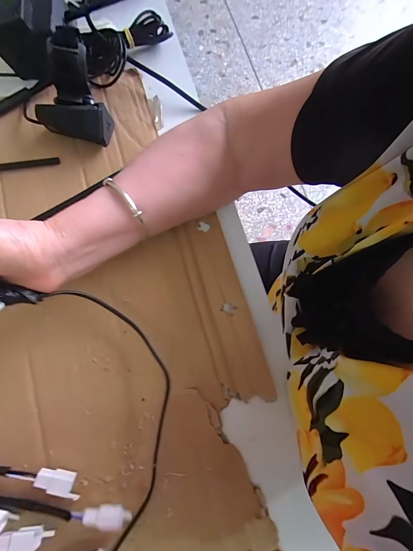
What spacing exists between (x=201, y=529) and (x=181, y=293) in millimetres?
208

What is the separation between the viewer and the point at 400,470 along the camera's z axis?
139 mm

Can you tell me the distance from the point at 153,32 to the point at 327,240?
1.090ft

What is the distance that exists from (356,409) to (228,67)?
156.6 centimetres

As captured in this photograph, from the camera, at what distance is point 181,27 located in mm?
1359

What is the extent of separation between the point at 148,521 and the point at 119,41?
1.634 ft

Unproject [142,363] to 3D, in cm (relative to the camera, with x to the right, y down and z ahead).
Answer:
(-6.2, 8.7, 26.6)

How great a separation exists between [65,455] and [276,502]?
0.650 ft

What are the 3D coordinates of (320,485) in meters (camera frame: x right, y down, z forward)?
(0.073, 0.134, 0.173)

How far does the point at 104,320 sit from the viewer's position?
271 millimetres

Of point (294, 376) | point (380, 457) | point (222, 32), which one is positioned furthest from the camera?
point (222, 32)

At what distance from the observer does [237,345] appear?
0.269 meters

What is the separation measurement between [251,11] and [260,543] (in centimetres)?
195.0

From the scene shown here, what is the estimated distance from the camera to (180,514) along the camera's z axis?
23.9 centimetres

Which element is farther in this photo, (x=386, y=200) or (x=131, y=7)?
(x=131, y=7)

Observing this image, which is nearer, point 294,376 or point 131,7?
point 294,376

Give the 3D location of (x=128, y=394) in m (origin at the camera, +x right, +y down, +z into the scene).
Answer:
(-0.074, 0.114, 0.260)

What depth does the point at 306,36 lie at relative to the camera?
1360mm

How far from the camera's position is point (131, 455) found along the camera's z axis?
24.9 cm

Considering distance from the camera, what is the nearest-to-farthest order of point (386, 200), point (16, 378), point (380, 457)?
point (380, 457) → point (386, 200) → point (16, 378)

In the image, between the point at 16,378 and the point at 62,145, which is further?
the point at 62,145

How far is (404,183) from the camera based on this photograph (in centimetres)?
18.4

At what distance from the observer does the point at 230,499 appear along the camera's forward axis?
0.798ft
